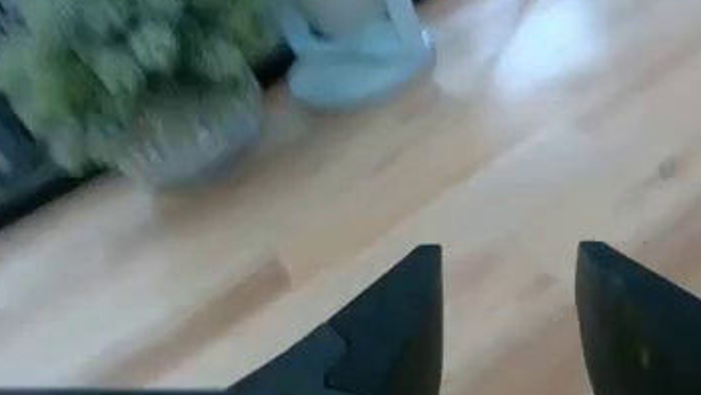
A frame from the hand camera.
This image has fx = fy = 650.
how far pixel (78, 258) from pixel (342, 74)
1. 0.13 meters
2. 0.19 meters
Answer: 2
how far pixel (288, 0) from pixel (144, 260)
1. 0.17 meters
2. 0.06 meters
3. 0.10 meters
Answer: 1
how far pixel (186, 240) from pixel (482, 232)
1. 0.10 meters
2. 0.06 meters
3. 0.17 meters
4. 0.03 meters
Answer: 3
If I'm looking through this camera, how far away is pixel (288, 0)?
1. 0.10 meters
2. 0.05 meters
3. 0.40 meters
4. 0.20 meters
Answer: 3
